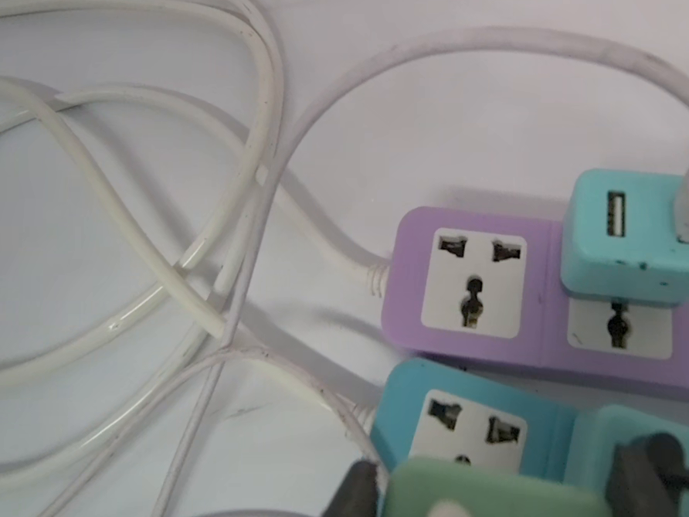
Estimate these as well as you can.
The actual distance between pixel (57,60) and pixel (533,139) is close to 0.248 meters.
The distance between the lens and pixel (464,332) is 0.172 meters.
The distance from the camera to pixel (540,305) comes out to 0.167 meters.
Checking pixel (57,60) against pixel (463,240), the farther from the camera turns out to be pixel (57,60).
The camera is separated from pixel (5,496) by 0.235 meters.
Seen from the camera, pixel (533,139) lies at a depth of 0.213 meters.
